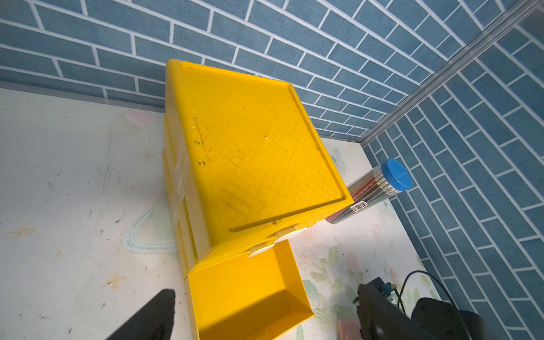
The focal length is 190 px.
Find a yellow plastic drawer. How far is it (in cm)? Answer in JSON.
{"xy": [257, 181], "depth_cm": 19.5}
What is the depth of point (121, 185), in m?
0.341
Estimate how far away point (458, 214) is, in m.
0.590
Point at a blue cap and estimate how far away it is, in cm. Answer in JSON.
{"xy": [393, 170], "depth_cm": 37.9}
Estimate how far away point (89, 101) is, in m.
0.399
